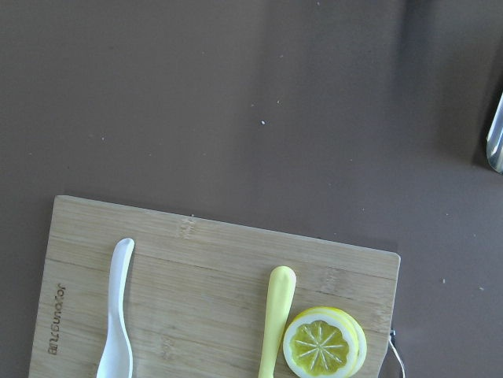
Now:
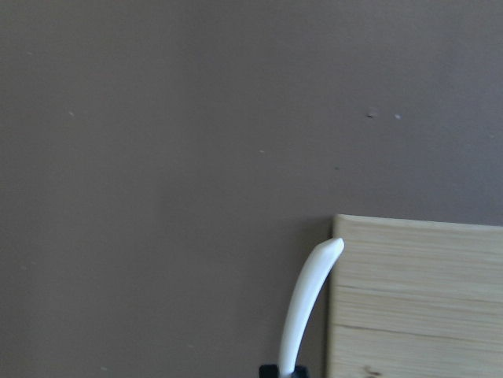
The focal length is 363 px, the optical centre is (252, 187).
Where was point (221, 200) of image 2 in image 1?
[8, 183]
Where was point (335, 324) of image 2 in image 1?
[47, 259]
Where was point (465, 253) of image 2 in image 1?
[117, 222]
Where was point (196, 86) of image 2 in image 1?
[1, 112]
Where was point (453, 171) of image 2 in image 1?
[130, 174]
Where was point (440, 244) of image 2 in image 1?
[105, 216]
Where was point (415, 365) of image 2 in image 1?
[85, 286]
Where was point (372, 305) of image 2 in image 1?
[67, 249]
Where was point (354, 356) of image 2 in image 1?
[55, 278]
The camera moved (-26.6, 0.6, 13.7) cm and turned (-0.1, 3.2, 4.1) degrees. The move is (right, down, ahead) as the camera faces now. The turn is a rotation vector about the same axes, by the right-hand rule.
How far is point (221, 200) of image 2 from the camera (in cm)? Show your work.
Match in image 1: (8, 183)
Lens distortion: small
With the camera's turn undone = (8, 183) rotated by (0.1, -3.2, -4.1) degrees = (-22, 201)
Disparity in x = -22 - 221 = -243 px
Pixels from centre = -22 - 252 = -274 px
Depth = (focal length * move right - pixels from centre * move ahead) / disparity = (363 * (-26.6) - (-274) * 13.7) / (-243) = (-9655.8 - (-3753.8)) / (-243) = -5902 / (-243) = 24.3 cm
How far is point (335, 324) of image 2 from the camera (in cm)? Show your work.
Match in image 1: (47, 259)
Lens distortion: small
With the camera's turn undone = (47, 259) rotated by (0.1, -3.2, -4.1) degrees = (25, 276)
Disparity in x = 25 - 335 = -310 px
Pixels from centre = 25 - 252 = -227 px
Depth = (focal length * move right - pixels from centre * move ahead) / disparity = (363 * (-26.6) - (-227) * 13.7) / (-310) = (-9655.8 - (-3109.9)) / (-310) = -6545.9 / (-310) = 21.1 cm
